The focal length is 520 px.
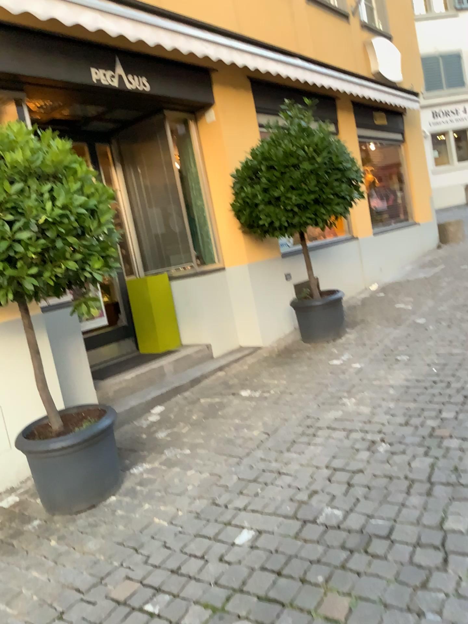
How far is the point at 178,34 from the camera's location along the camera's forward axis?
4516mm

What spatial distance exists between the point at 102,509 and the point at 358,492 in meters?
1.38

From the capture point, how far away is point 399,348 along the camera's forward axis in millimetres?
4520

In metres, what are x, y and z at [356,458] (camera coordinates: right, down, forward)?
(0.66, 0.82, 2.79)

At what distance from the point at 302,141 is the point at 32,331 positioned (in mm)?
2920

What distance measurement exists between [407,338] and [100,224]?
3.17m

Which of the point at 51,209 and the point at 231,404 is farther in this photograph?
the point at 231,404

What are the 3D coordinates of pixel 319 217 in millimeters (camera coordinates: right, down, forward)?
(805, -822, 4852)

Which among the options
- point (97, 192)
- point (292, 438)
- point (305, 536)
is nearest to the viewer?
point (305, 536)

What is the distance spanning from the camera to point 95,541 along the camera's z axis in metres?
2.54

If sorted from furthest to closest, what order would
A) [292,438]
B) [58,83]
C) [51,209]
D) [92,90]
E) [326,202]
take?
[326,202], [92,90], [58,83], [292,438], [51,209]

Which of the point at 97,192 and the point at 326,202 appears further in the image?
the point at 326,202

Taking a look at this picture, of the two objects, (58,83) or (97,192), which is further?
(58,83)

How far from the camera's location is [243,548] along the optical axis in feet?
7.32

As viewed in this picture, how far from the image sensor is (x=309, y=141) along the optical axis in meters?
4.73

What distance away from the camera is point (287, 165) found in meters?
4.82

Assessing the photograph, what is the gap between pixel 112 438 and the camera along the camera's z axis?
2.99 meters

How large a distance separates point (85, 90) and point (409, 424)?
11.4ft

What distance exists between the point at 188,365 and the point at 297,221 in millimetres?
1700

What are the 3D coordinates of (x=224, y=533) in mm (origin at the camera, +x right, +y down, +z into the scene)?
(-39, 1040, 2371)

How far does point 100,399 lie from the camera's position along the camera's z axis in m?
4.32

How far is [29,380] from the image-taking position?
3.46 metres

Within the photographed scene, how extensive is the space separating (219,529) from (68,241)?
152 cm
